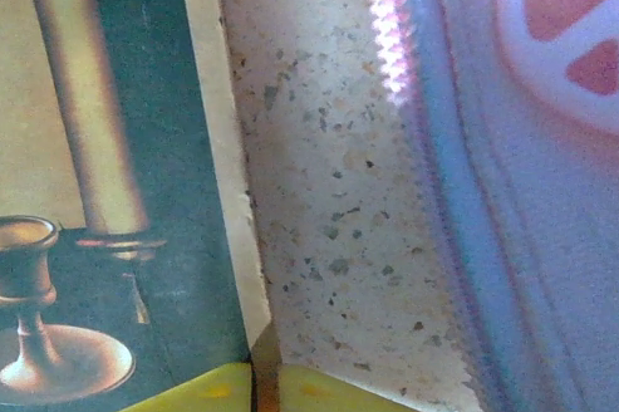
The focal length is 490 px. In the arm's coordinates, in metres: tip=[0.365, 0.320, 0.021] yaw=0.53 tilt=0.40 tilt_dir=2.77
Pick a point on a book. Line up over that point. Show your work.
Book: at (57, 255)
Where the gripper would land: (278, 364)
Offset right in the image ≈ -0.042 m
Offset up in the image ≈ 0.026 m
Image right, in the arm's axes = (cos(yaw), sin(yaw)) = (cos(0.53), sin(0.53)) = (0.863, 0.506)
Image up, in the arm's axes = (-sin(yaw), cos(yaw)) = (-0.506, 0.863)
Move = offset right × image right + offset up × image up = -0.042 × (0.863, 0.506) + 0.026 × (-0.506, 0.863) = (-0.049, 0.001) m
Goal = tip + move = (0.365, 0.320) + (-0.049, 0.001) = (0.316, 0.321) m
Length of the move = √((-0.049)² + 0.001²) = 0.049 m
Already lined up (within 0.02 m)? 0.049 ≥ 0.02, so no
